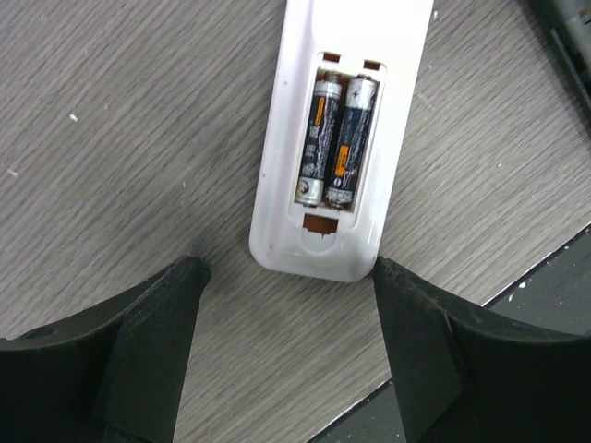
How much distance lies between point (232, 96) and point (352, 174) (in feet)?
0.183

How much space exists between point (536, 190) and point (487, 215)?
2.2 centimetres

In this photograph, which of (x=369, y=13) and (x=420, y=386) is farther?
(x=369, y=13)

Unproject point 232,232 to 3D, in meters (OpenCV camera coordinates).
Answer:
(-0.026, 0.004, 0.150)

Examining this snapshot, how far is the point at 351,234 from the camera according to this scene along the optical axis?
0.137 m

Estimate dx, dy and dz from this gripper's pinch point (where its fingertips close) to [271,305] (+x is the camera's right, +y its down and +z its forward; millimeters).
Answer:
(-7, 17, 6)

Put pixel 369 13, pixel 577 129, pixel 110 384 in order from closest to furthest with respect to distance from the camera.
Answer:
pixel 110 384 → pixel 369 13 → pixel 577 129

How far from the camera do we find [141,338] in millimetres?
91

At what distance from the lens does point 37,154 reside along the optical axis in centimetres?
14.3

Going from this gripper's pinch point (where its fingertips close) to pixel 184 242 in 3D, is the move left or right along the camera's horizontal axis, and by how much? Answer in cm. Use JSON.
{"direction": "left", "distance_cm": 4.3}

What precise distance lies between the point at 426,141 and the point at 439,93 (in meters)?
0.019

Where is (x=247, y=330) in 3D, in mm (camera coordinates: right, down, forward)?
(-21, 47, 158)

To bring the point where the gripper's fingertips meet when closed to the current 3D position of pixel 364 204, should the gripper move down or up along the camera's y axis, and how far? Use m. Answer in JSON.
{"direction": "up", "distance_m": 0.025}

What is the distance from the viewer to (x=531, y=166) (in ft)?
0.474

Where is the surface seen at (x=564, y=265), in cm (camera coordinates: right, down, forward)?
(11.4, 1.8, 15.2)

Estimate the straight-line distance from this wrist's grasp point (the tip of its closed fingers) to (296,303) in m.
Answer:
0.017

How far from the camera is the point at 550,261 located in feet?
0.499

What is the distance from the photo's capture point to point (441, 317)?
8.7 centimetres

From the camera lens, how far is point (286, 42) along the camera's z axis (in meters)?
0.121

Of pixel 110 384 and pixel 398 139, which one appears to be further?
pixel 398 139

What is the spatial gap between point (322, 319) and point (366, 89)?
0.309ft

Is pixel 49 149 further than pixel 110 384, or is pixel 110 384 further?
pixel 49 149

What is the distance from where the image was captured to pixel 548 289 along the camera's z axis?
154 mm

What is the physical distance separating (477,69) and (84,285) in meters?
0.182

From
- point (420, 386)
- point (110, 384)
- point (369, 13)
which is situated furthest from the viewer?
point (369, 13)

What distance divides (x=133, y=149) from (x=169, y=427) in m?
0.101

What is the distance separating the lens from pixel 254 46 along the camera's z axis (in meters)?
0.136
